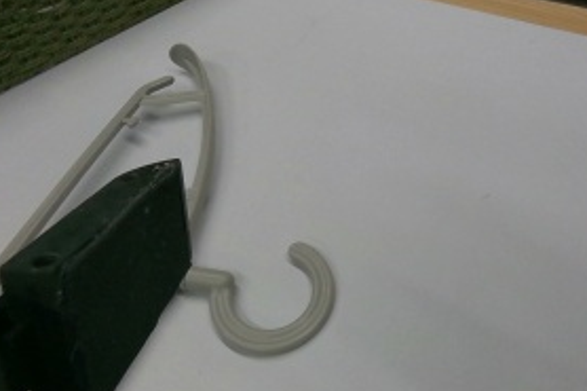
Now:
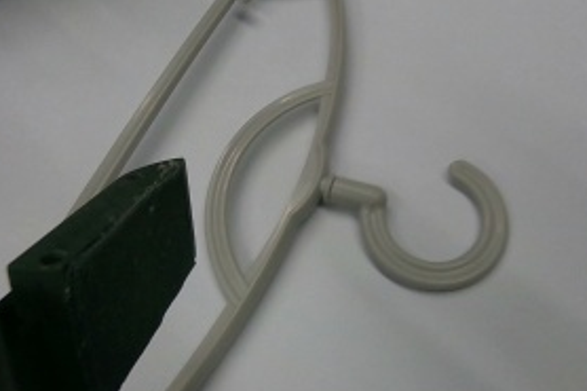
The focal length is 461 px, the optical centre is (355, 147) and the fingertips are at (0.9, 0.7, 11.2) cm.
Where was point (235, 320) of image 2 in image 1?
out of view
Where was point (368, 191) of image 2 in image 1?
[218, 275]
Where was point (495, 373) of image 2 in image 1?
out of view
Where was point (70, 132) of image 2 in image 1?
out of view
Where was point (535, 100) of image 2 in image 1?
[366, 186]
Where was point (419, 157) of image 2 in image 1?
[266, 243]
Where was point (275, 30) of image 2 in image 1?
[158, 147]
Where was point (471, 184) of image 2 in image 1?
[306, 261]
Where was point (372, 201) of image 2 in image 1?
[220, 284]
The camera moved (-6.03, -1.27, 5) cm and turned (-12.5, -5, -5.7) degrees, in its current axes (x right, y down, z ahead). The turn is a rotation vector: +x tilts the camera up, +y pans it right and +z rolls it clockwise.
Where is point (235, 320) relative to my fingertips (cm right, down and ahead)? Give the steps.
Same point in image 1: out of view, so can't triangulate
Depth by eye ≈ 18.1 cm
Right of the camera = (x - centre x) · depth / focal length = (235 - 355) · 18.1 / 461 = -4.7 cm
Down from the camera = (y - centre y) · depth / focal length = (320 - 147) · 18.1 / 461 = 6.8 cm
From the fingertips = (right, down, depth) - fingertips = (-4.7, 6.8, 18.1) - (0.9, 0.7, 11.2) = (-5.6, 6.1, 6.9) cm
Would closing now pinch that exact spot? no
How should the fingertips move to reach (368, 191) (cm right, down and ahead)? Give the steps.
Same point in image 1: (218, 275)
Lens distortion: small
Without the rotation = (218, 275) rotated by (12.5, 5, 5.7) degrees = (258, 158)
Parallax in x = 258 - 368 = -110 px
Pixels from centre = 258 - 355 = -97 px
Depth = (focal length · move right - pixels from centre · move ahead) / parallax = (461 · (-6.03) - (-97) · 5) / (-110) = (-2779.83 - (-485)) / (-110) = -2294.83 / (-110) = 20.9 cm
Right of the camera = (x - centre x) · depth / focal length = (368 - 355) · 20.9 / 461 = 0.6 cm
Down from the camera = (y - centre y) · depth / focal length = (191 - 147) · 20.9 / 461 = 2.0 cm
From the fingertips = (right, down, depth) - fingertips = (0.6, 2.0, 20.9) - (0.9, 0.7, 11.2) = (-0.3, 1.3, 9.7) cm
Would closing now pinch that exact spot? no
